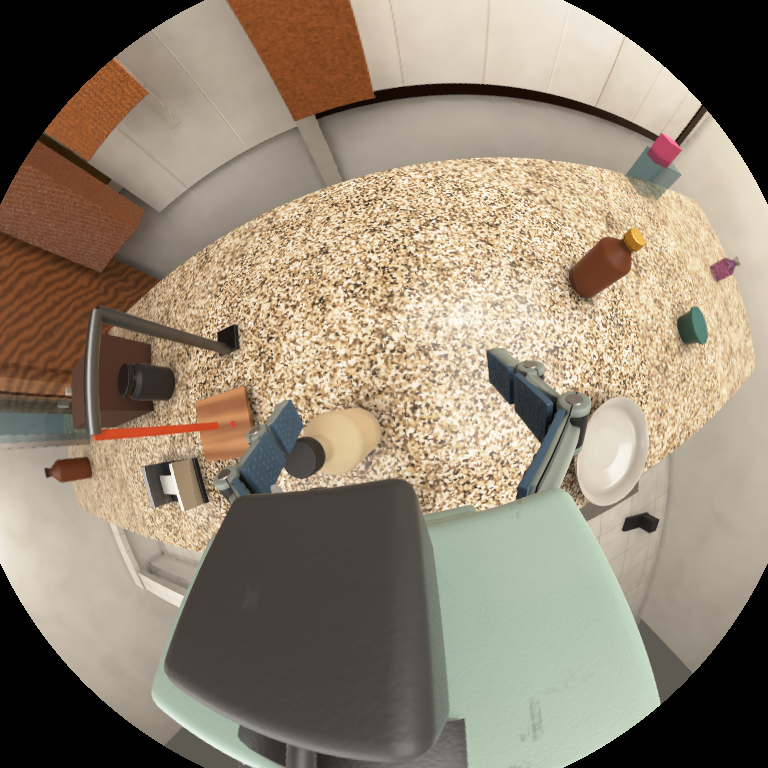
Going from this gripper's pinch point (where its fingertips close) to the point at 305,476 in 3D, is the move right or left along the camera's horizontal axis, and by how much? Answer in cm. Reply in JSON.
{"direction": "left", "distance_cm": 6.4}

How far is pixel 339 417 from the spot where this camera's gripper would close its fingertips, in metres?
0.101

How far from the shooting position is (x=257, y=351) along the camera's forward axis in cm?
41.7

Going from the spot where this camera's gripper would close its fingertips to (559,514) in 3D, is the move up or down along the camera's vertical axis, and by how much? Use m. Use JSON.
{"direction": "down", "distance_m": 0.020}

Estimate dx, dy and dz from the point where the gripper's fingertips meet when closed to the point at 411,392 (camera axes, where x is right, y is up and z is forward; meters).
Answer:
(0.037, -0.008, 0.202)

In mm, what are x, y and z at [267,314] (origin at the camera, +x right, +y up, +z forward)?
(-211, 126, 419)

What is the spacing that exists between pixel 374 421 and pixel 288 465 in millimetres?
176

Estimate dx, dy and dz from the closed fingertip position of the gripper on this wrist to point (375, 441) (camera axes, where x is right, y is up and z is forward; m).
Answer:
(-0.015, -0.071, 0.159)

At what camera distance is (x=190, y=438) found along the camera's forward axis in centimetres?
43.2

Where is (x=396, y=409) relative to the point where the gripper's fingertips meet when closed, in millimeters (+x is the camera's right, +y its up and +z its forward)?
(15, -33, 203)

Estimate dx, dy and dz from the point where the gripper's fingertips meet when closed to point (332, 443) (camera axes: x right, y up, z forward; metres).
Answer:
(-0.051, -0.050, 0.057)

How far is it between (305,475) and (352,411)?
0.436 feet

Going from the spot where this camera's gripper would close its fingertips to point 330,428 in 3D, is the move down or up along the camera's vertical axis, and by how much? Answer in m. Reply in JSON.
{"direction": "down", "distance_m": 0.038}

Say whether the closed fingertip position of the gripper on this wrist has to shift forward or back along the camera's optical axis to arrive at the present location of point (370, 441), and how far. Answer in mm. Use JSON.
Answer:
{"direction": "forward", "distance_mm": 121}

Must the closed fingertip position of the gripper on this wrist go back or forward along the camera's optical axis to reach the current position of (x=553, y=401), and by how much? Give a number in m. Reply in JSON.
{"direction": "back", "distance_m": 0.074}

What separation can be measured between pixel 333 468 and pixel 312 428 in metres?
0.045

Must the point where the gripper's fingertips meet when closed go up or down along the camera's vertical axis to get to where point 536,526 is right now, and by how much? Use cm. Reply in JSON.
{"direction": "down", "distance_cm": 2.2}

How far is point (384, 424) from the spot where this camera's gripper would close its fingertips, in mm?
212

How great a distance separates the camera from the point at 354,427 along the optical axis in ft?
0.836

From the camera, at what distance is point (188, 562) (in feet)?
4.170
